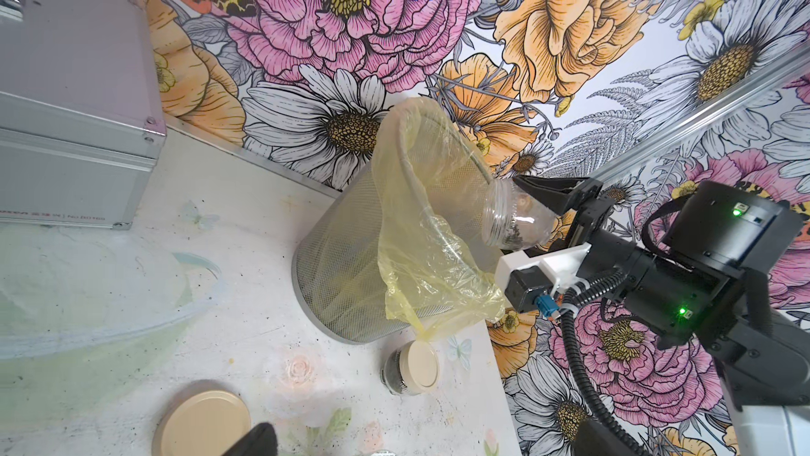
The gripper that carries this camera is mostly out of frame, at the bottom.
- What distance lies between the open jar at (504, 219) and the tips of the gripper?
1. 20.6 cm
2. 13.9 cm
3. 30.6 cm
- 3
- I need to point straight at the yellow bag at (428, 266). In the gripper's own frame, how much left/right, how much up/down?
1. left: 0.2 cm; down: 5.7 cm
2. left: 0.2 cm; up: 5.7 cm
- 1
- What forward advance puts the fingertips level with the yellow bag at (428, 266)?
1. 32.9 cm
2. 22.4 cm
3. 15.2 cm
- 2
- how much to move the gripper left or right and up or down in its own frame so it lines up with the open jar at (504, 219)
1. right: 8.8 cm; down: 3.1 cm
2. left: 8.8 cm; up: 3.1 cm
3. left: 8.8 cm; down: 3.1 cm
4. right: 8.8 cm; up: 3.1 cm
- 1
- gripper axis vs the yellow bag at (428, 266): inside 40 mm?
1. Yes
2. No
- 2
